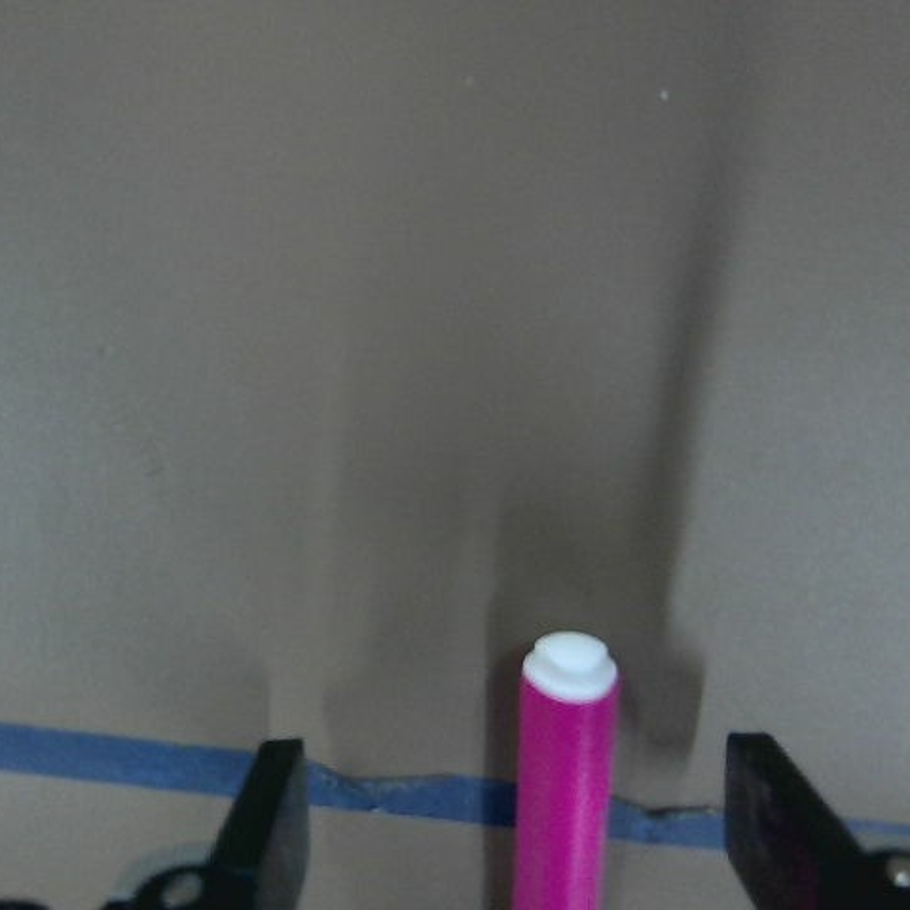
What is the two-direction offset between the gripper axis and the pink pen at column 567, row 683?
=> right: 0.8 centimetres, then up: 2.2 centimetres
Compute the depth of the pink pen at column 567, row 683 in camera coordinates.
=> 14.3 centimetres
